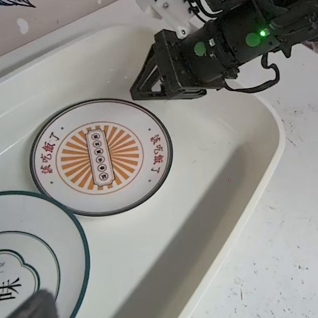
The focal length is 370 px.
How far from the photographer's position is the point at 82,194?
0.512 metres

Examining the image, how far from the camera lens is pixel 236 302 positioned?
45.3cm

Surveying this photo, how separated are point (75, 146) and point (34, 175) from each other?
6.1 centimetres

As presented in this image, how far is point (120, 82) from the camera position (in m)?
0.609

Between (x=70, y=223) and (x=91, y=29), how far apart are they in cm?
37.7

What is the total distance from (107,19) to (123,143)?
0.940 feet

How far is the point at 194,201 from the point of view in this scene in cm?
51.7

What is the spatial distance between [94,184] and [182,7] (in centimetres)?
24.2

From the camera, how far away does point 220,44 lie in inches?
14.75

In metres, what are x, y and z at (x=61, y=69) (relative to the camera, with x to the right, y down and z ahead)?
(-0.130, -0.119, 0.538)

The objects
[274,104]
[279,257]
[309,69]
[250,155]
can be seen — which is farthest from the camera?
[309,69]

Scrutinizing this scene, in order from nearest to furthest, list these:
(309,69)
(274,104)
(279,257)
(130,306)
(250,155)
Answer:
(130,306)
(279,257)
(250,155)
(274,104)
(309,69)

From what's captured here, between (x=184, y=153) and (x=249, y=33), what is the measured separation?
23.6 cm

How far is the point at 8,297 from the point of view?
1.417 feet

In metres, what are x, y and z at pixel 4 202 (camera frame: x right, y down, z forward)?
(-0.167, 0.040, 0.475)

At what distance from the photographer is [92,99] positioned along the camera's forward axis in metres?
0.592

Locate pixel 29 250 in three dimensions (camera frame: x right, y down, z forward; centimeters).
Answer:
(-13.2, 8.7, 45.8)

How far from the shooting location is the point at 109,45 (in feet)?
1.849

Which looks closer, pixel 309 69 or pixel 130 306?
pixel 130 306

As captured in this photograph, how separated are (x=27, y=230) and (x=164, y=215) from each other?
15.4 centimetres

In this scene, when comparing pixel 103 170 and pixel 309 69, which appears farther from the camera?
pixel 309 69

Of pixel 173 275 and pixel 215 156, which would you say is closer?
pixel 173 275

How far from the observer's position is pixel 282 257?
483 millimetres
